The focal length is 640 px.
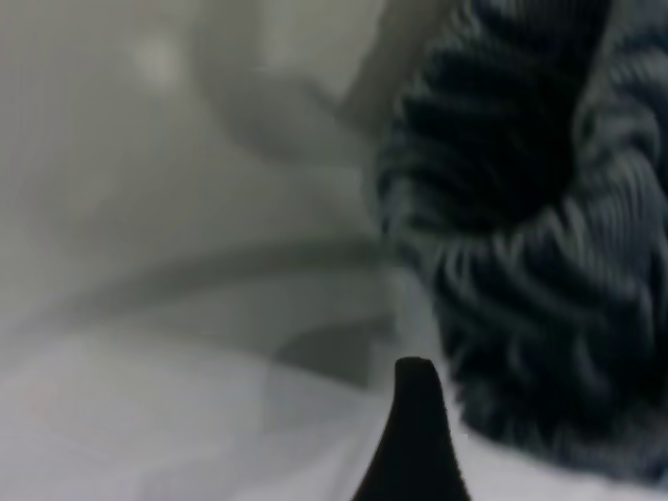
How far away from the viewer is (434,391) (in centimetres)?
11.1

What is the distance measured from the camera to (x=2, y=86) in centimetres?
9.7

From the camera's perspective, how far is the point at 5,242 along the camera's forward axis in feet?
0.337

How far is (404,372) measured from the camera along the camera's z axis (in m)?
0.120

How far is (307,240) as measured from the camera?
0.401ft
